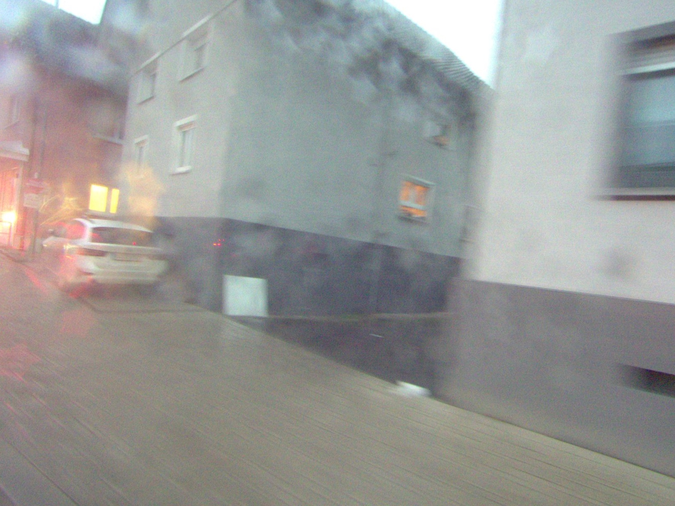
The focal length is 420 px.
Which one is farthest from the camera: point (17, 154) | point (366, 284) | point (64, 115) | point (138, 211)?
point (64, 115)

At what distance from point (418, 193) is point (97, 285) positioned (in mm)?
9087

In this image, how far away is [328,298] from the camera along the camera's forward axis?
10469 millimetres

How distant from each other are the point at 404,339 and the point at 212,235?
14.4 ft

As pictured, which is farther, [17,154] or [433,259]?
[17,154]

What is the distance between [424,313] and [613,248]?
971cm

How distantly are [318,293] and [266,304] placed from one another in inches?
62.3

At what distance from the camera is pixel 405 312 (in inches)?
490

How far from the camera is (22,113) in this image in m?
17.4

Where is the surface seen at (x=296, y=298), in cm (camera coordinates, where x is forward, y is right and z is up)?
(984, -94, -103)

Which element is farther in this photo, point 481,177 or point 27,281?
point 27,281

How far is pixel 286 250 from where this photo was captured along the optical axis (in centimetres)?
961

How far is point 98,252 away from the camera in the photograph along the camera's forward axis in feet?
26.5

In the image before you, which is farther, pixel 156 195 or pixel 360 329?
pixel 156 195

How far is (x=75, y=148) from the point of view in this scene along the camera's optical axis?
1804 centimetres

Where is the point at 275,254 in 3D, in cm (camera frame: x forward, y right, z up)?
(941, -137, -3)

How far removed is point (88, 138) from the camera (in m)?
18.3

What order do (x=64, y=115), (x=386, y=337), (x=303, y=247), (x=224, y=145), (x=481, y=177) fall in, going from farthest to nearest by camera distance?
(x=64, y=115) > (x=303, y=247) > (x=224, y=145) > (x=386, y=337) > (x=481, y=177)

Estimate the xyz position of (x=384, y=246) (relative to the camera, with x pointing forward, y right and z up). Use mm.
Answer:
(11796, 1366, 158)

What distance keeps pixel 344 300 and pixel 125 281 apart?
16.3 ft

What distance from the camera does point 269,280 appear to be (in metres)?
9.27

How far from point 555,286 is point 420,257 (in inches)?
356

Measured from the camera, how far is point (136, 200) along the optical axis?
12809 mm
